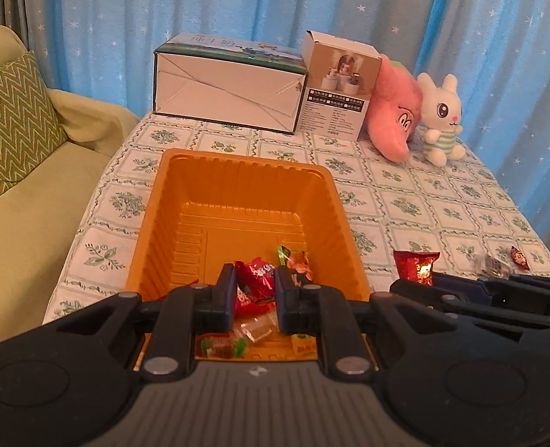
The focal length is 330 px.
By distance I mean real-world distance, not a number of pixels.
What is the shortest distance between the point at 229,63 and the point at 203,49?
6.6 cm

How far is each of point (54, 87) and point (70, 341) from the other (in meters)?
1.391

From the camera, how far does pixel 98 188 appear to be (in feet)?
1.301

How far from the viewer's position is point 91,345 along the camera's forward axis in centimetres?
6.3

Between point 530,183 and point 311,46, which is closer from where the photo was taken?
point 311,46

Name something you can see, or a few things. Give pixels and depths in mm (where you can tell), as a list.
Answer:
- small red candy (255, 281)
- orange tray (323, 201): 398 mm

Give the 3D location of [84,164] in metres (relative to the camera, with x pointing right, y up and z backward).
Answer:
(-0.623, 0.183, -0.929)

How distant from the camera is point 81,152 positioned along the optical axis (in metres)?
0.960

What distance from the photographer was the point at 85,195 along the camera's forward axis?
0.842 m

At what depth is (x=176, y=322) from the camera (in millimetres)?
80

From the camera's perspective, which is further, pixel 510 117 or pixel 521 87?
pixel 510 117

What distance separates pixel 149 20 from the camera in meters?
0.812

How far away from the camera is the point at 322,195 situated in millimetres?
404

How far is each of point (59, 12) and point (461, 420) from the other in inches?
54.40

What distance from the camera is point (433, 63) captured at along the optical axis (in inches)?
27.33

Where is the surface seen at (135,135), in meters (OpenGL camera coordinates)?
(-0.234, 0.146, -0.502)

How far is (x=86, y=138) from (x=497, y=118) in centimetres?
135.2

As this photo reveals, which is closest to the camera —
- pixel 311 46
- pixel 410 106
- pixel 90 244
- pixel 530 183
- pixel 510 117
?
pixel 90 244
